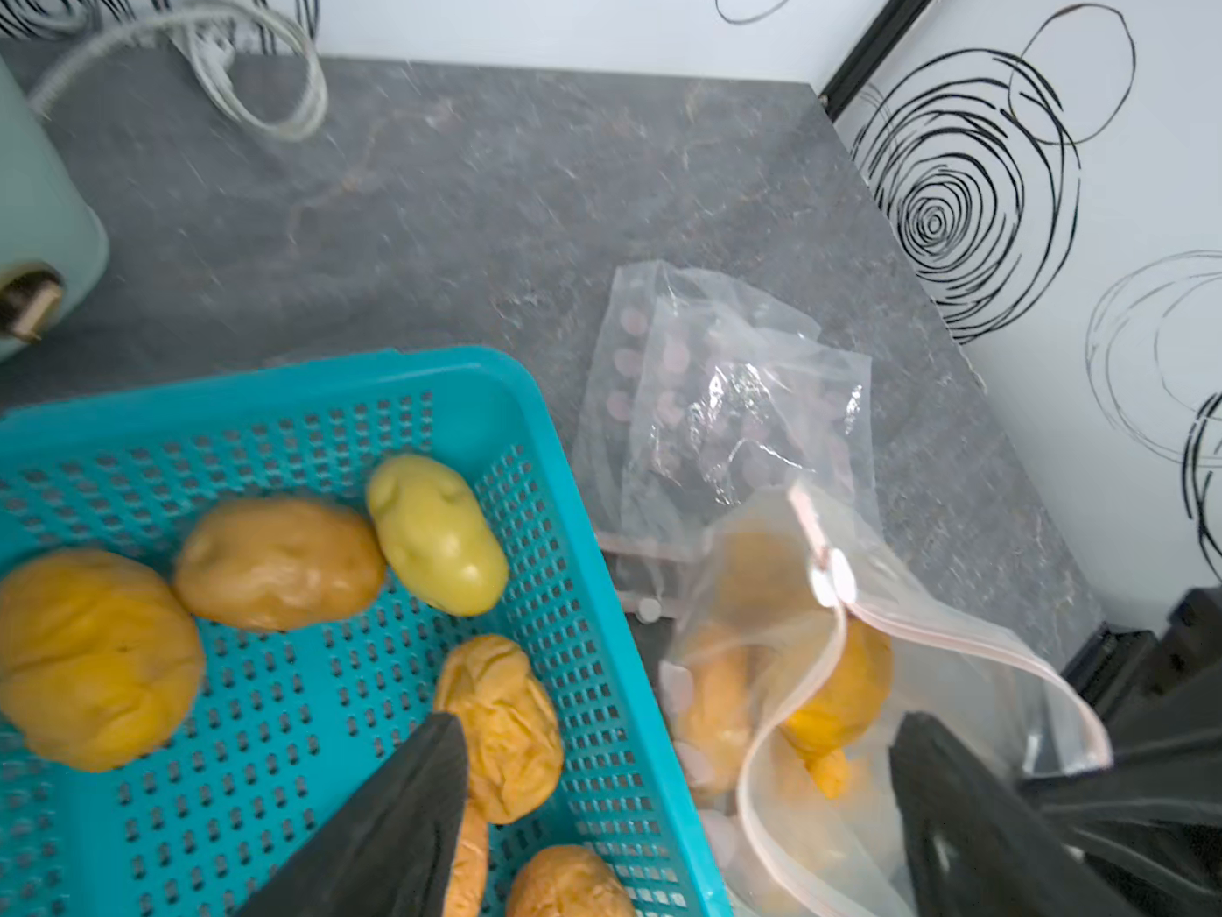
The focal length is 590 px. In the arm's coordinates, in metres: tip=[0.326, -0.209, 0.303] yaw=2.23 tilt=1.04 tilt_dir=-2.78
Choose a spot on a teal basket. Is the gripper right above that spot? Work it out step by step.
Teal basket: pixel (5, 848)
Spot straight below the gripper: (444, 771)
Error right in the image ≈ -0.162 m
Error up in the image ≈ -0.025 m
Image right, in the arm's axes = (cos(yaw), sin(yaw)) = (cos(2.23), sin(2.23)) = (-0.612, 0.790)
Image up, in the arm's axes = (-sin(yaw), cos(yaw)) = (-0.790, -0.612)
Move = error right · image right + error up · image up = -0.162 · (-0.612, 0.790) + (-0.025) · (-0.790, -0.612) = (0.119, -0.113) m
Goal = tip + move = (0.326, -0.209) + (0.119, -0.113) = (0.445, -0.322) m
Length of the move = √(0.119² + (-0.113)²) = 0.164 m
Lined up (within 0.02 m)? 0.164 ≥ 0.02, so no
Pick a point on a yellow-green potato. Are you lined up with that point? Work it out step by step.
Yellow-green potato: pixel (443, 552)
Spot straight below the gripper: (444, 771)
Error right in the image ≈ -0.026 m
Error up in the image ≈ 0.094 m
Image right, in the arm's axes = (cos(yaw), sin(yaw)) = (cos(2.23), sin(2.23)) = (-0.612, 0.790)
Image up, in the arm's axes = (-sin(yaw), cos(yaw)) = (-0.790, -0.612)
Move = error right · image right + error up · image up = -0.026 · (-0.612, 0.790) + 0.094 · (-0.790, -0.612) = (-0.058, -0.078) m
Goal = tip + move = (0.326, -0.209) + (-0.058, -0.078) = (0.268, -0.287) m
Length of the move = √((-0.058)² + (-0.078)²) = 0.097 m
Lined up (within 0.02 m)? 0.097 ≥ 0.02, so no
